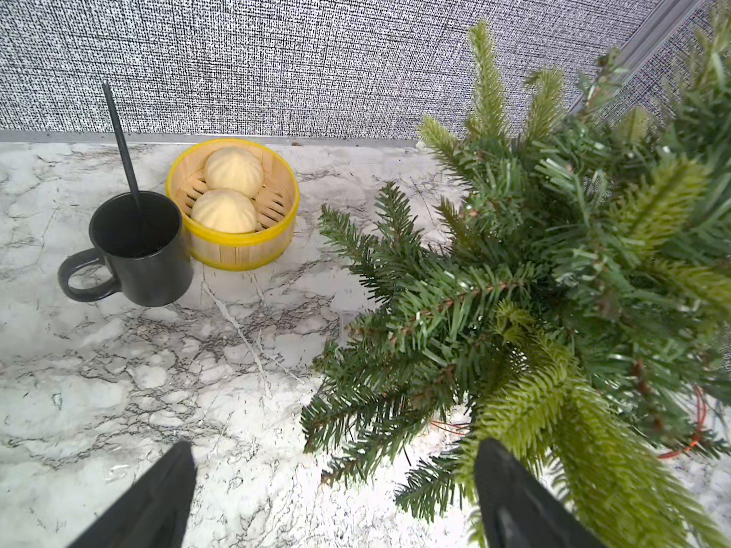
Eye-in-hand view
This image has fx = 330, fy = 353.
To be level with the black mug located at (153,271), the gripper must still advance 23.0 centimetres.
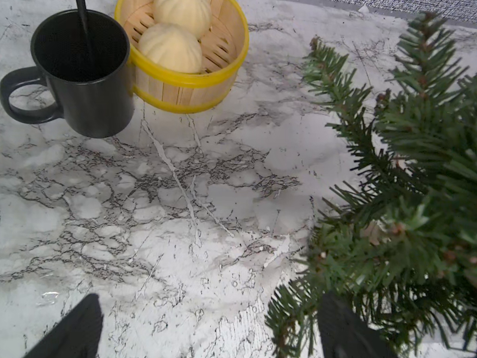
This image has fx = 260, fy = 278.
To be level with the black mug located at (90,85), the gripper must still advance 16.0 centimetres.
